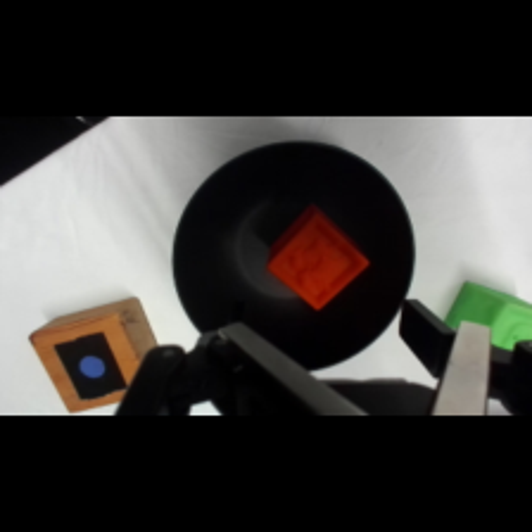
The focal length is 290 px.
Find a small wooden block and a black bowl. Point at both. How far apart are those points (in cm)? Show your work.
Small wooden block: at (119, 333), depth ≈ 24.9 cm
Black bowl: at (226, 236), depth ≈ 25.0 cm
Offset across the image ≈ 12.6 cm
Depth offset = 25.0 - 24.9 = 0.1 cm
Distance = √(offset across the image² + depth offset²) = √(12.6² + 0.1²) = 12.6 cm
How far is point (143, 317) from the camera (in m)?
0.28
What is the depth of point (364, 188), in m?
0.21
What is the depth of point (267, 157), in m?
0.19
